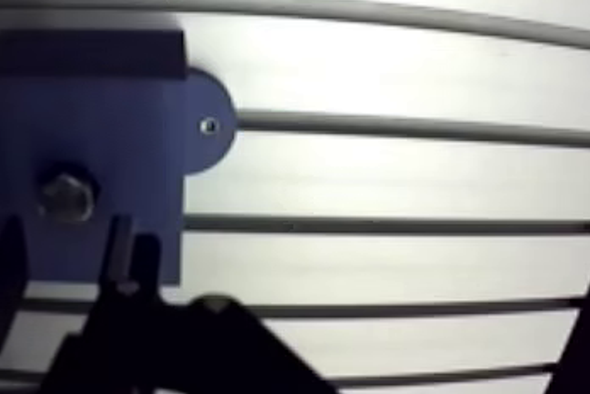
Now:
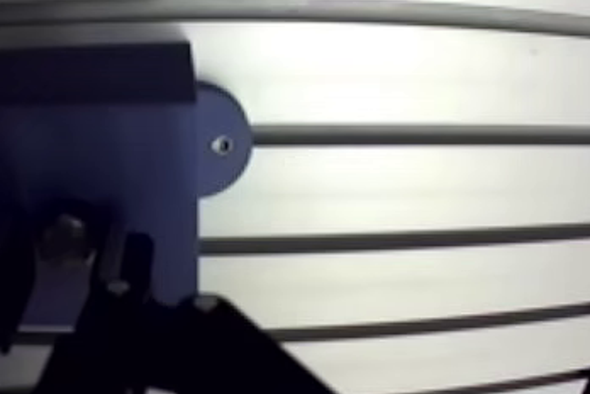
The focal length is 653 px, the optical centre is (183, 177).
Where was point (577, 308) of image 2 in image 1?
[542, 302]
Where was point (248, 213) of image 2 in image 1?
[230, 192]
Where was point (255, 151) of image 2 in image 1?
[239, 134]
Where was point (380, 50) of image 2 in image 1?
[360, 46]
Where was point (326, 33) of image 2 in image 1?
[310, 28]
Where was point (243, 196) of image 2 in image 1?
[225, 175]
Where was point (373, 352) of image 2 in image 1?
[345, 334]
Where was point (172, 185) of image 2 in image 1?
[160, 161]
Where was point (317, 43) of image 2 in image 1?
[302, 37]
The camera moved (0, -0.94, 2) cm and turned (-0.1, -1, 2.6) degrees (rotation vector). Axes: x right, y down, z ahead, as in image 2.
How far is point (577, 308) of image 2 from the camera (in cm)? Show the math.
Same point in image 1: (542, 302)
Lens distortion: too large to triangulate
Depth by eye ≈ 30.1 cm
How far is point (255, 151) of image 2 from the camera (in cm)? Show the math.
Same point in image 1: (239, 134)
Lens distortion: small
Corrected for the turn = (239, 134) rotated by (0.1, 1, -2.6) degrees = (248, 130)
Disparity in y = 130 - 151 = -21 px
Pixels from centre = 130 - 177 = -47 px
Depth = (focal length · move down - pixels from centre · move ahead) / disparity = (653 · (-0.94) - (-47) · 2) / (-21) = (-613.82 - (-94)) / (-21) = -519.82 / (-21) = 24.8 cm
